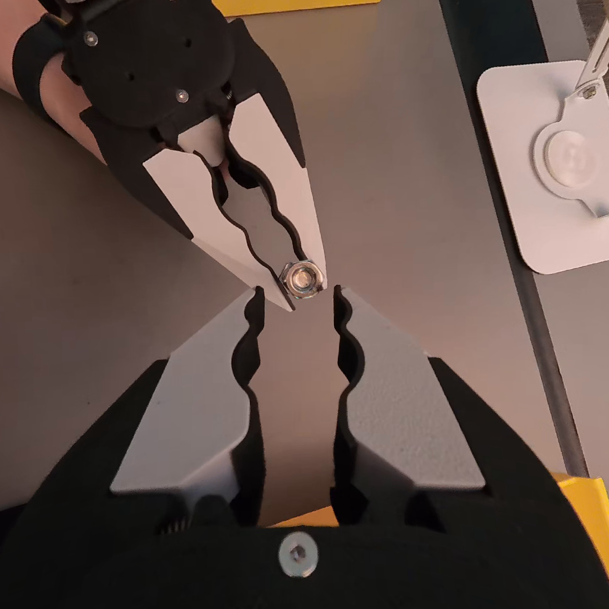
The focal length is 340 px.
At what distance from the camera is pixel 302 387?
292mm

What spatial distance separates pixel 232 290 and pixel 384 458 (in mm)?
243

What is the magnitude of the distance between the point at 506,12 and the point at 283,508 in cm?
55.9

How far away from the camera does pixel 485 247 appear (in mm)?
345

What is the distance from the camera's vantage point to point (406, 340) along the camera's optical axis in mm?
101

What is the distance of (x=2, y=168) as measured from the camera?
27.2 centimetres

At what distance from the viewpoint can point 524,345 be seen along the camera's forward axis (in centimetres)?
33.9

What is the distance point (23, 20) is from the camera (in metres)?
0.229

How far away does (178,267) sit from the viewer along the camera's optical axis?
0.939 feet

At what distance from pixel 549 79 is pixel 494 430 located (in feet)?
1.547

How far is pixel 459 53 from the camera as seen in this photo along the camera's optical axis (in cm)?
37.1

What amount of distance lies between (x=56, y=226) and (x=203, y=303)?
12.9 centimetres

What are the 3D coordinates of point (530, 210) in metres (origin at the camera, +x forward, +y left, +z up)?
(0.357, -0.235, 0.095)

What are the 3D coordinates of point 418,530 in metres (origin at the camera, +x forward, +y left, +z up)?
(0.051, -0.018, -0.036)

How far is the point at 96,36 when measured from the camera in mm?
153

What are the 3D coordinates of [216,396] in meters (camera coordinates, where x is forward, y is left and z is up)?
(0.081, 0.021, -0.023)
